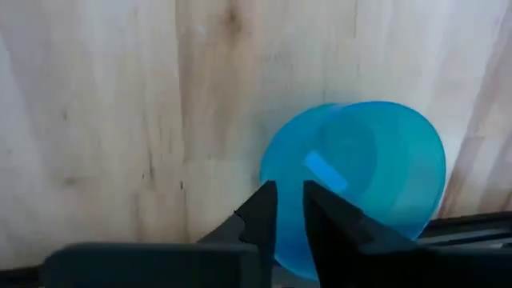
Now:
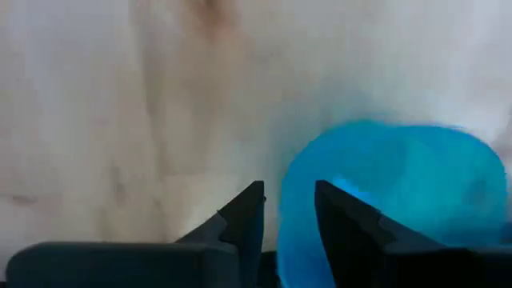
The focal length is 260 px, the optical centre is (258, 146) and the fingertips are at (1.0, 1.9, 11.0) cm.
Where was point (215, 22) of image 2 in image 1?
[235, 32]
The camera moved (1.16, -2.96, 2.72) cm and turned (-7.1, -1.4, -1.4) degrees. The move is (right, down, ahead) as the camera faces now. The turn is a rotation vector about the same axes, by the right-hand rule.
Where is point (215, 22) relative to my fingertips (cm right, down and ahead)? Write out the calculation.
In image 1: (235, 32)
Lens distortion: small
Corrected for the turn = (235, 32) rotated by (7.1, 1.4, 1.4) degrees = (243, -9)
Disparity in y = -9 − 22 = -31 px
Pixels from centre = -9 − 146 = -155 px
Depth = (focal length × move down − pixels from centre × move ahead) / disparity = (260 × (-2.96) − (-155) × 2.72) / (-31) = (-769.6 − (-421.6)) / (-31) = -348 / (-31) = 11.2 cm
Right of the camera = (x − centre x) × depth / focal length = (215 − 258) × 11.2 / 260 = -1.9 cm
Down from the camera = (y − centre y) × depth / focal length = (22 − 146) × 11.2 / 260 = -5.3 cm
From the fingertips = (right, down, depth) − fingertips = (-1.9, -5.3, 11.2) − (1.0, 1.9, 11.0) = (-2.9, -7.2, 0.2) cm
Between the fingers? no
